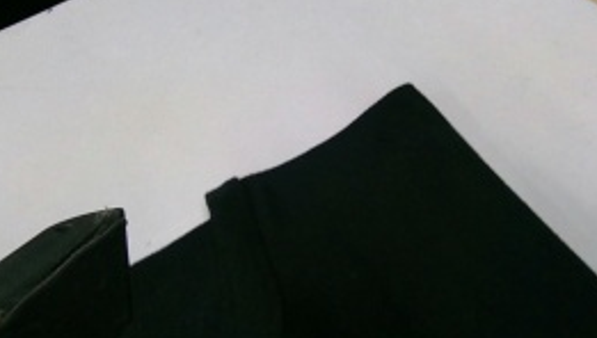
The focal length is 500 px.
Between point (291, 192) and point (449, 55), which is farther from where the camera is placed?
point (449, 55)

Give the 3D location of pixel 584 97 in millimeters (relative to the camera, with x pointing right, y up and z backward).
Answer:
(130, 33, -219)

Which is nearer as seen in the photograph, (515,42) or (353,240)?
(353,240)

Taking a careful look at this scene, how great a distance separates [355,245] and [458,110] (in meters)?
0.08

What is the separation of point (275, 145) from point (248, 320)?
0.09m

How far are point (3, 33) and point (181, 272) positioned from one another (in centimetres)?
23.6

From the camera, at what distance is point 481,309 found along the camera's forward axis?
6.81 inches

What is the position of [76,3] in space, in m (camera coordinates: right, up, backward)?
(-0.147, 0.110, -0.340)

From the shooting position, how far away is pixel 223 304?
194mm

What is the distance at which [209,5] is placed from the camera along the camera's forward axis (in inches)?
12.20

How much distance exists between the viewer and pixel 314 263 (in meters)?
0.20

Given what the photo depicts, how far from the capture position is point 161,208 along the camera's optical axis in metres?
0.23

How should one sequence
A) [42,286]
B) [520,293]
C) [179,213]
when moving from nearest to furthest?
1. [42,286]
2. [520,293]
3. [179,213]

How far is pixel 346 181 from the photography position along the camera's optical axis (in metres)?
0.22

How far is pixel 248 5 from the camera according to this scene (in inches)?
11.91

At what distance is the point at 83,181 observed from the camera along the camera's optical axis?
0.25 meters

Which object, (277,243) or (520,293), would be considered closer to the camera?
(520,293)

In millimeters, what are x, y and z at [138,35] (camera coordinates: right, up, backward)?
(-96, 80, -306)

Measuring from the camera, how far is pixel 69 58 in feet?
1.01

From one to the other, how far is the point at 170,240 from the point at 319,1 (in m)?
0.16

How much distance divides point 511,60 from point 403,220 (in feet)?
0.34

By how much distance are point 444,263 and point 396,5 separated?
157 millimetres

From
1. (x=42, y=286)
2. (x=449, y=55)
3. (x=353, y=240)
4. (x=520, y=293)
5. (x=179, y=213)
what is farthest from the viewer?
(x=449, y=55)
